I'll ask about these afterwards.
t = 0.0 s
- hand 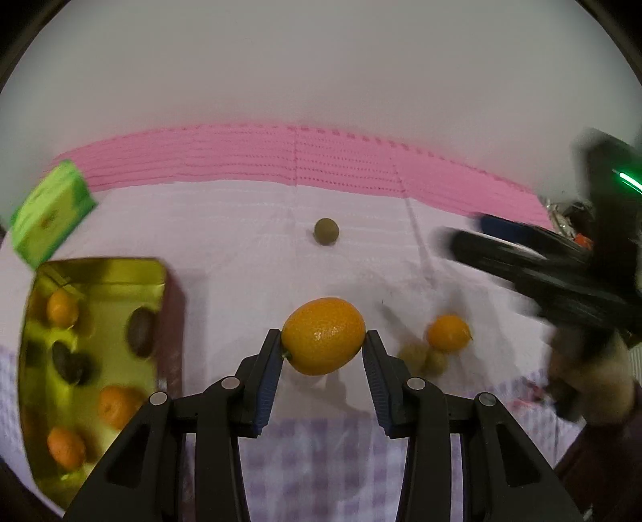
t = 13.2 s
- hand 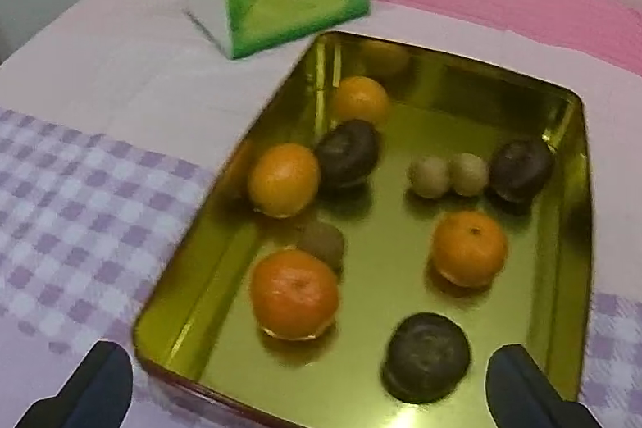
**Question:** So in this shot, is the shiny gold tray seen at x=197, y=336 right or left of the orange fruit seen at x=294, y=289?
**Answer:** left

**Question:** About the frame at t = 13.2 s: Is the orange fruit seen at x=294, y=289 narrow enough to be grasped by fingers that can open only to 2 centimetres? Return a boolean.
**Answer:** false

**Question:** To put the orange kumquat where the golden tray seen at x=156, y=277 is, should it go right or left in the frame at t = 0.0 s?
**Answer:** left

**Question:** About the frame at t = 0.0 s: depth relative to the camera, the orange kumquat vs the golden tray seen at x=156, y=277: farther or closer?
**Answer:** closer

